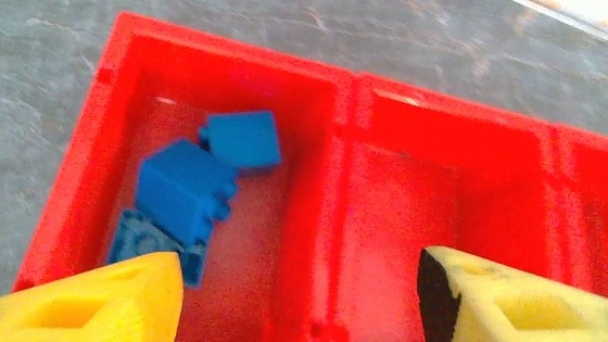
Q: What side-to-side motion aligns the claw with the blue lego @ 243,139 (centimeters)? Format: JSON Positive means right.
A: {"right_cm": -3.0}
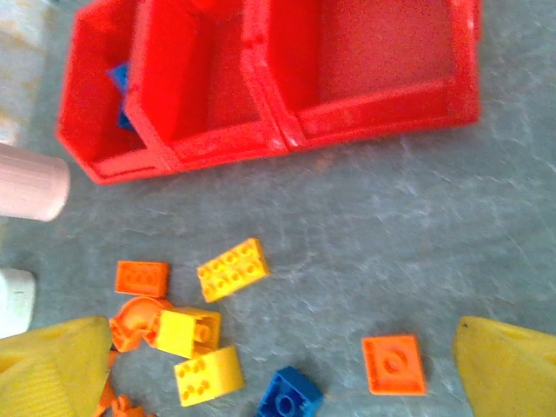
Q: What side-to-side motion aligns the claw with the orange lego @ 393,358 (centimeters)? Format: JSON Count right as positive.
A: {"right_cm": 6.8}
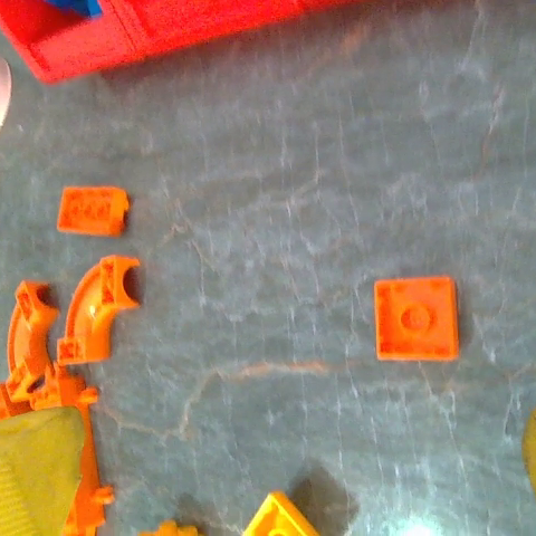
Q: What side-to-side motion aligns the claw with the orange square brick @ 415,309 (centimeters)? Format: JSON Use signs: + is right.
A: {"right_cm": 4.6}
